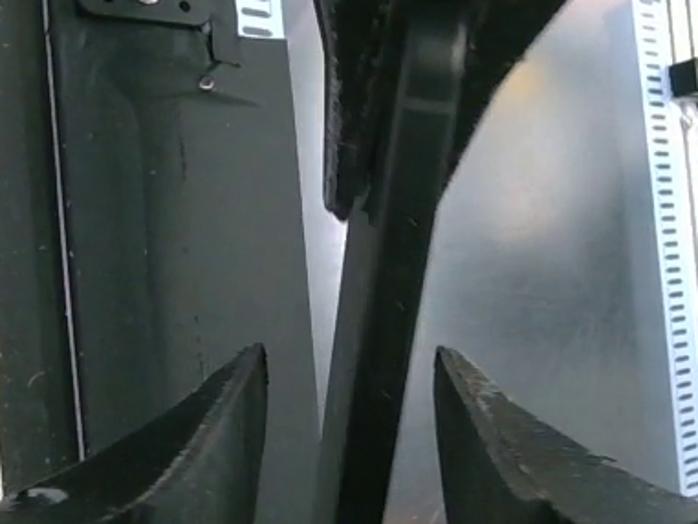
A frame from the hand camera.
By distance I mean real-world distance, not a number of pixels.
Input: Any idea how far the spot at (312, 495) is from the spot at (438, 327)?
Output: I'd say 136mm.
Input: How far is the spot at (312, 495) from me, looking through this camera?
Output: Around 410mm.
Input: depth from camera for the spot at (479, 334)
Output: About 488mm.
Input: Report the depth value at the spot at (504, 482).
Output: It's roughly 79mm from the lens.
Input: How far would I have to move to get from the spot at (504, 482) to the spot at (310, 98) in a straight line?
Output: About 377mm, straight-line.
Input: How far are the spot at (85, 512) and the spot at (479, 334) from each other?
Output: Around 435mm, point to point.
Input: What is the depth value of the spot at (345, 394)?
Output: The depth is 118mm.
Input: Depth-wise, which is further back, the spot at (85, 512) or the spot at (310, 98)?
Output: The more distant is the spot at (310, 98).
